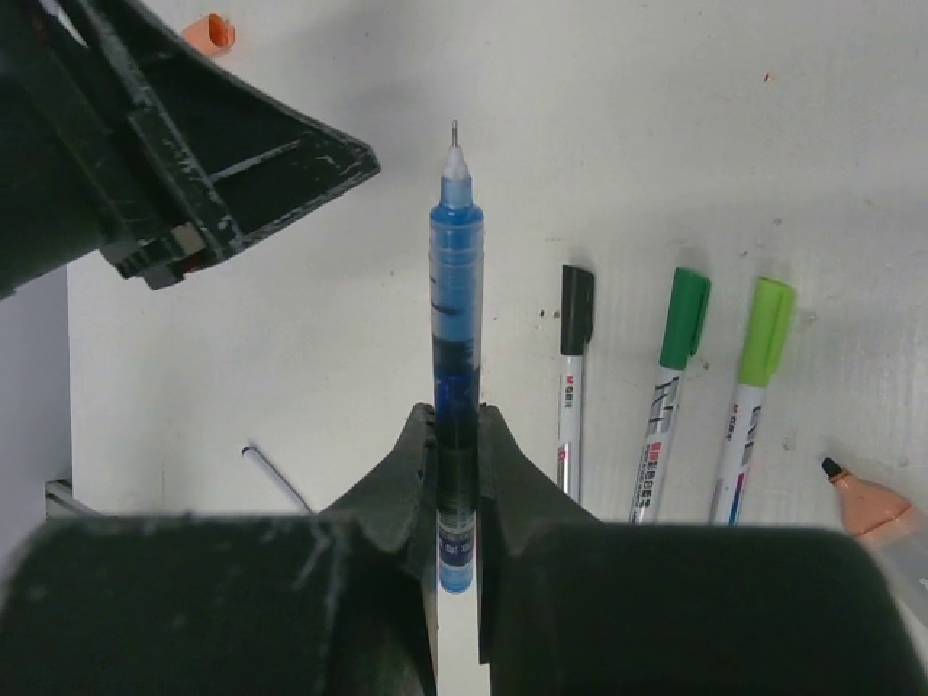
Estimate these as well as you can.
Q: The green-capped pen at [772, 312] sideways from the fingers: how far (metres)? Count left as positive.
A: -0.116
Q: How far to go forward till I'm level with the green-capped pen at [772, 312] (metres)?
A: 0.065
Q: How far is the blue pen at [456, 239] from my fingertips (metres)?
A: 0.066
